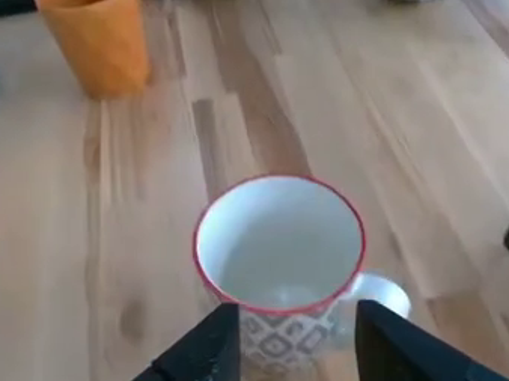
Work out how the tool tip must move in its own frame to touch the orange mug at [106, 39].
0.142m left, 0.069m up, 0.365m forward
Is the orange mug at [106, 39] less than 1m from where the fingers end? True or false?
true
